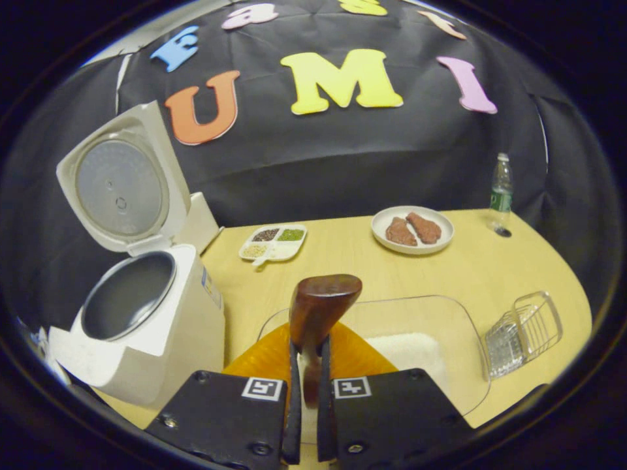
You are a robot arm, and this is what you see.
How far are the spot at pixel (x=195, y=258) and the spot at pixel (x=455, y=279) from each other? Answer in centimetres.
42.2

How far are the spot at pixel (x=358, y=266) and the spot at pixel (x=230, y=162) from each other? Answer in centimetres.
56.1

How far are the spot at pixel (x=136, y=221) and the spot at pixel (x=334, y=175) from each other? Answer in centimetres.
55.3

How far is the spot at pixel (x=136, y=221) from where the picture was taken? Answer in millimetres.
246

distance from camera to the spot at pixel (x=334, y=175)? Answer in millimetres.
632

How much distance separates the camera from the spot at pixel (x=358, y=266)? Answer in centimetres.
40.3

